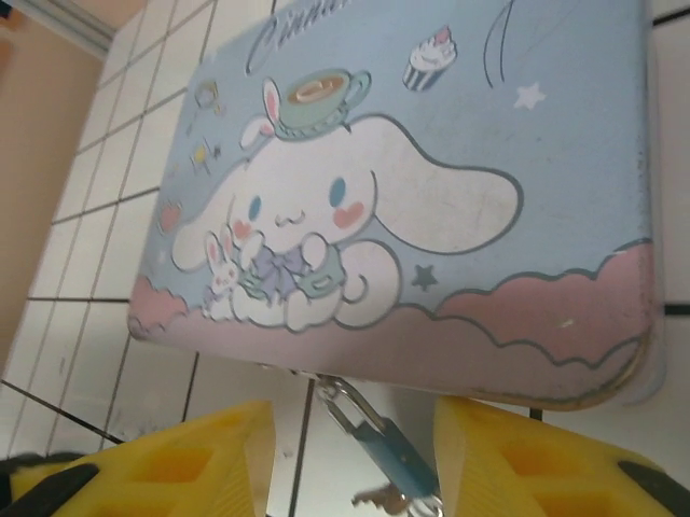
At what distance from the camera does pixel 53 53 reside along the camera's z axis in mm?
632

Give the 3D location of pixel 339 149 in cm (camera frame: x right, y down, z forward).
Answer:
(-0.1, -2.9, 10.9)

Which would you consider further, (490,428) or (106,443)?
(106,443)

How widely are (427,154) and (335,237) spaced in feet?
0.093

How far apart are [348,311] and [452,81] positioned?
2.15 inches

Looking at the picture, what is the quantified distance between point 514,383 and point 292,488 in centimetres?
15.3

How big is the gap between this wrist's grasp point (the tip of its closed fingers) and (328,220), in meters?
0.047

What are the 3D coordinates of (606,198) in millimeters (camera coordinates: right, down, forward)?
(42, -10, 67)

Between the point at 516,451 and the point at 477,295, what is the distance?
0.027 meters

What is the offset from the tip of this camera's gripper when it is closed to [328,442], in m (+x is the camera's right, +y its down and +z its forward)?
(-0.009, 0.043, 0.091)

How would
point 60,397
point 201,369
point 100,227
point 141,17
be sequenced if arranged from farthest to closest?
point 141,17 > point 100,227 > point 60,397 > point 201,369

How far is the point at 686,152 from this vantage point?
12.9 cm

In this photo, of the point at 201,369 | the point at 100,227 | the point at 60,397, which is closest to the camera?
the point at 201,369

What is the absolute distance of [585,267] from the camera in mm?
67

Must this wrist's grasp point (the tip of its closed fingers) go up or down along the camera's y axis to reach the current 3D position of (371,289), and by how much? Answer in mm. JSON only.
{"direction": "up", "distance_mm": 29}

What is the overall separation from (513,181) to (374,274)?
0.109 feet

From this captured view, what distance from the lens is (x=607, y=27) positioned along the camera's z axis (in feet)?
0.241

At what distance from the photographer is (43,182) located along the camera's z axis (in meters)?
0.599

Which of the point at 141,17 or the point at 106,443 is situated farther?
the point at 141,17

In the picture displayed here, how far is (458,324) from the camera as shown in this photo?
77 millimetres

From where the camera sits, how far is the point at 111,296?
0.370 m

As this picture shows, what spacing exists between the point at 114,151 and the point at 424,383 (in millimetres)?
503

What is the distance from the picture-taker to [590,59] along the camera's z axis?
0.074 meters

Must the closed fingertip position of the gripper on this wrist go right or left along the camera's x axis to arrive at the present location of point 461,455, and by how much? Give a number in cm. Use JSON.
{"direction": "right", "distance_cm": 1.8}

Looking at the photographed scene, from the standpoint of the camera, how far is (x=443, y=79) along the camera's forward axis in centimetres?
9.3

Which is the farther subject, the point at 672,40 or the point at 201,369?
the point at 201,369

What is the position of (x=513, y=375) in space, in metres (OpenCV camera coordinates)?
(0.028, 0.019, 0.070)
